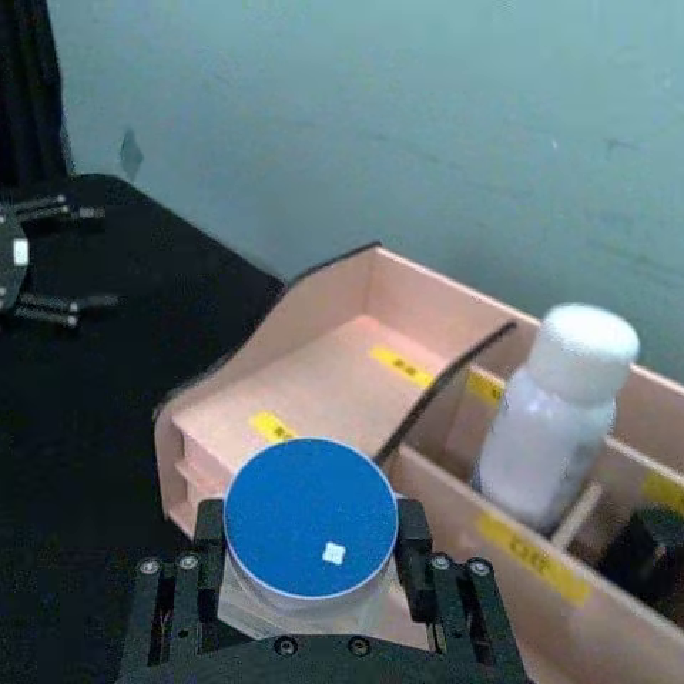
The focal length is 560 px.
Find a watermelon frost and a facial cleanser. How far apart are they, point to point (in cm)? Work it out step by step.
Watermelon frost: at (308, 520), depth ≈ 14.8 cm
Facial cleanser: at (550, 413), depth ≈ 22.4 cm
Offset across the image ≈ 10.2 cm
Depth offset = 22.4 - 14.8 = 7.6 cm
Straight-line distance = √(offset across the image² + depth offset²) = √(10.2² + 7.6²) = 12.7 cm
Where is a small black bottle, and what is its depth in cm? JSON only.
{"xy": [643, 547], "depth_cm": 22.7}
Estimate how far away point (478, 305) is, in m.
0.34
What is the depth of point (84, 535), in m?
0.35
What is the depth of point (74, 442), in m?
0.41
